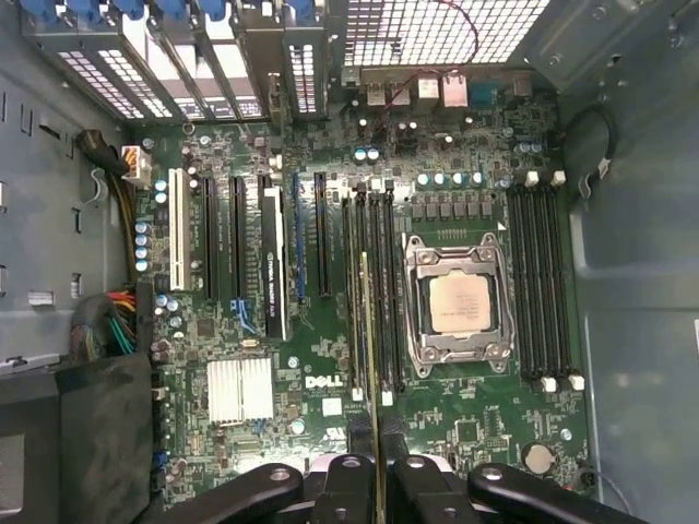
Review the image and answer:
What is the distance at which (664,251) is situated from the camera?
24.1 centimetres

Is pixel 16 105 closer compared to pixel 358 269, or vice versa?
pixel 16 105

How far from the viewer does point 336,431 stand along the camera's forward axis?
1.009ft

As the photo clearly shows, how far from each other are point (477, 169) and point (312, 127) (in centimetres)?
12.9

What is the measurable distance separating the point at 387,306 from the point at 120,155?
0.219 m

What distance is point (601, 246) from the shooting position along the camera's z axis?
0.299m

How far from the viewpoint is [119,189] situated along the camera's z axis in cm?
29.6

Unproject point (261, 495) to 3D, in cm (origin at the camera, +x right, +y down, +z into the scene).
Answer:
(-1.9, 5.1, 9.7)

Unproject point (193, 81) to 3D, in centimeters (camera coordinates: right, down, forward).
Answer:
(-9.5, -11.5, 26.5)

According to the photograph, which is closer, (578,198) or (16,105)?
(16,105)

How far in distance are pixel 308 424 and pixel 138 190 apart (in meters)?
0.209

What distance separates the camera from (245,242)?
31.3 centimetres

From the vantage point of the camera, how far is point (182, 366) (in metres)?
0.307

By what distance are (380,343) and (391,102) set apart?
174 mm

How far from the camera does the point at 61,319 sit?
0.234m

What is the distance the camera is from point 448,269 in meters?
0.314
